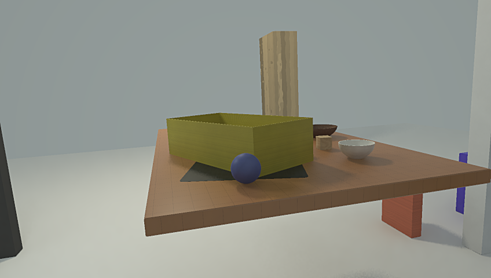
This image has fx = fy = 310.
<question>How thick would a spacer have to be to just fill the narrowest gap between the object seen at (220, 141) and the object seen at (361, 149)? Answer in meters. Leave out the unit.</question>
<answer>0.067</answer>
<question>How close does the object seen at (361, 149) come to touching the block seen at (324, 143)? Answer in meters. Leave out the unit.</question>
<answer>0.072</answer>
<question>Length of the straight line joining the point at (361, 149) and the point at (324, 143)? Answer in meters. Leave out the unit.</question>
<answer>0.157</answer>
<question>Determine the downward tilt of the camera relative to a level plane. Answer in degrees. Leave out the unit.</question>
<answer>9</answer>
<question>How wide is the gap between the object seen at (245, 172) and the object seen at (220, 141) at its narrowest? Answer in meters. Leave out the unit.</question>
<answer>0.005</answer>
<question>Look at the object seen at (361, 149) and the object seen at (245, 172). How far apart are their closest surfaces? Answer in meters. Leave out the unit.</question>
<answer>0.246</answer>
